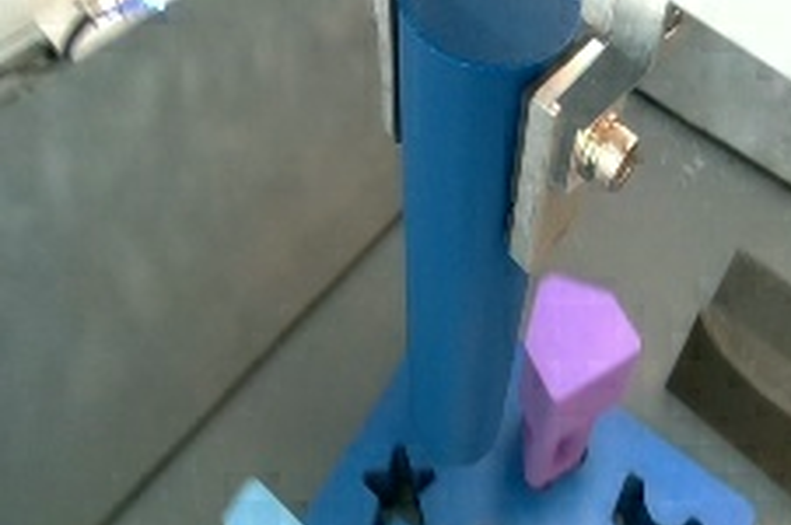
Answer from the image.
[request] Whats the length of the purple peg at 572,379
[reply] 10.2 centimetres
[request] Width of the purple peg at 572,379 please.
[reply] 5.0 centimetres
